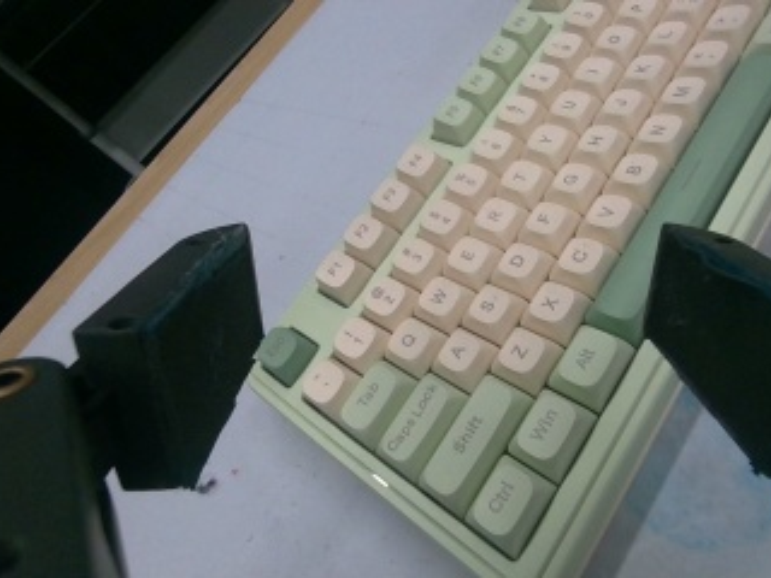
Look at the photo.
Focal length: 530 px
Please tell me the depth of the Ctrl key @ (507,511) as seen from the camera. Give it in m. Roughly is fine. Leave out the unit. 0.14
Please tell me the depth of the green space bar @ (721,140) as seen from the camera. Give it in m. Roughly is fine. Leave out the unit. 0.17
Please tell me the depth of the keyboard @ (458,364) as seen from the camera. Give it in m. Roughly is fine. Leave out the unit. 0.17
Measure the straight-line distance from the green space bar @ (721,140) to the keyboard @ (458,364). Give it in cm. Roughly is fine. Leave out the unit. 11
